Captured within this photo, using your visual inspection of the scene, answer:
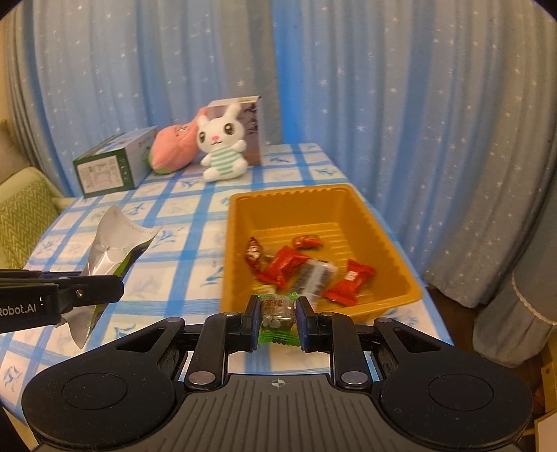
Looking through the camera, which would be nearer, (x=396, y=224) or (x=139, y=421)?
(x=139, y=421)

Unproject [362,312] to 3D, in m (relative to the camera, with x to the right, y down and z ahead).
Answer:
(0.084, 0.070, 0.242)

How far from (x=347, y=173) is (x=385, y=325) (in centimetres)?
86.5

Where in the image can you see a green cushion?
(24, 216)

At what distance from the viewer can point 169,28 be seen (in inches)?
24.68

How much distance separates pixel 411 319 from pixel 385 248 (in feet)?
0.326

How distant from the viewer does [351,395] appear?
5.0 cm

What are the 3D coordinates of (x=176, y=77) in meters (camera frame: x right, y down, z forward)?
(-0.360, -0.586, 0.755)

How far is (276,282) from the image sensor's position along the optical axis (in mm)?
347

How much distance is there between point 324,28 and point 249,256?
2.399 ft

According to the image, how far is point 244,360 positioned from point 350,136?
0.768m

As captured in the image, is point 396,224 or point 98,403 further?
point 396,224

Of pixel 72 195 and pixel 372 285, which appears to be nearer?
pixel 372 285

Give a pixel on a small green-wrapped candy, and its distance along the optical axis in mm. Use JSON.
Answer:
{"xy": [277, 316], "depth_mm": 129}

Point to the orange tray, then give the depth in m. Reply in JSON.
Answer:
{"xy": [383, 236], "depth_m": 0.329}

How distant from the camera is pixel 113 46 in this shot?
2.133ft

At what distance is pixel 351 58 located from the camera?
0.630 metres

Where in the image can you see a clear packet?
(315, 275)

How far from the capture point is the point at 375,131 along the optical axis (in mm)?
763

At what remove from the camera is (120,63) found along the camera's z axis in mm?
697

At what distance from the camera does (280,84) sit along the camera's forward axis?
74.9cm
